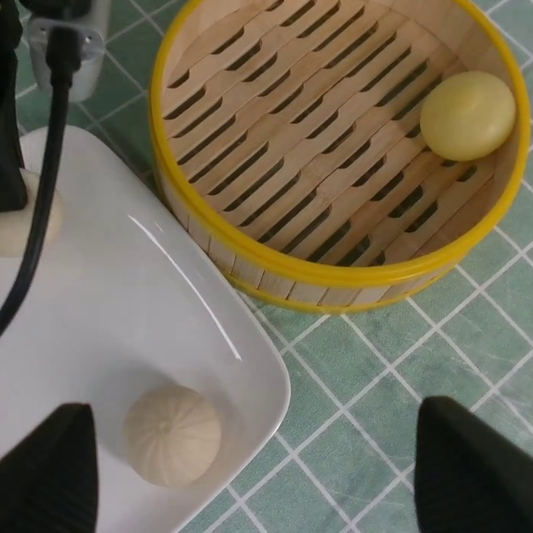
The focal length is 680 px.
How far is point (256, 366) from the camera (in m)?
0.39
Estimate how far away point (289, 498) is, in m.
0.39
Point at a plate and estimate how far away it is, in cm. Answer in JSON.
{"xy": [133, 323], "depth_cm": 40.9}
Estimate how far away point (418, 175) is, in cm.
42.9
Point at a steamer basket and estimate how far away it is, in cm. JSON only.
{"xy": [330, 214], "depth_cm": 41.7}
